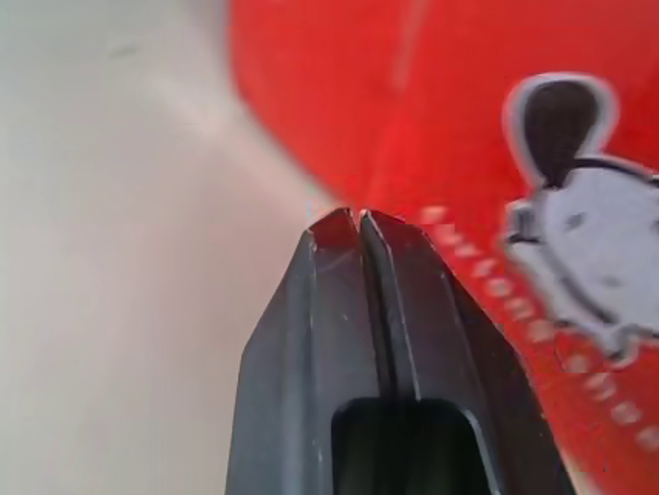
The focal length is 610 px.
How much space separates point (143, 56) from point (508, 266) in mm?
108

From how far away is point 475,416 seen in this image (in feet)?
0.204

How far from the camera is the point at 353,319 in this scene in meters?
0.068

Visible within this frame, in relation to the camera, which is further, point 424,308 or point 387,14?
point 387,14

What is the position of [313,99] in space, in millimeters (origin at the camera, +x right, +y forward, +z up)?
(-4, 131, 32)

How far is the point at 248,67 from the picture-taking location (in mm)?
147

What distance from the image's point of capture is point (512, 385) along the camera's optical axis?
0.070m

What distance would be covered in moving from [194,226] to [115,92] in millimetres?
46

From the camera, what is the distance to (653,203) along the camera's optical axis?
0.268 feet

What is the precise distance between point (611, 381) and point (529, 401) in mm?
44

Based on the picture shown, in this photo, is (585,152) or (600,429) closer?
(585,152)

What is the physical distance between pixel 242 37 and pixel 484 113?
0.250 ft

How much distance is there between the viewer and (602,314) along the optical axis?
98 millimetres

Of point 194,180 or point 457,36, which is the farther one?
point 194,180

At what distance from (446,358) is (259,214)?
0.250 ft

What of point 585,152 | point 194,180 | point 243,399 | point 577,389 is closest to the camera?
point 243,399

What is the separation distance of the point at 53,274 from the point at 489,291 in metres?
0.083

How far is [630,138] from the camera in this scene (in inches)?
3.15

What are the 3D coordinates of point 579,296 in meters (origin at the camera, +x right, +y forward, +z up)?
(0.040, 0.100, -0.008)

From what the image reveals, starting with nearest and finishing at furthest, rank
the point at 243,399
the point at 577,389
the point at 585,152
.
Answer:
1. the point at 243,399
2. the point at 585,152
3. the point at 577,389

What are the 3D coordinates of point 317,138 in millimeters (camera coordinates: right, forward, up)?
(-3, 136, 25)

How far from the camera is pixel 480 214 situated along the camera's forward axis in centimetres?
10.7

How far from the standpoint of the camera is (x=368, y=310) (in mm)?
71
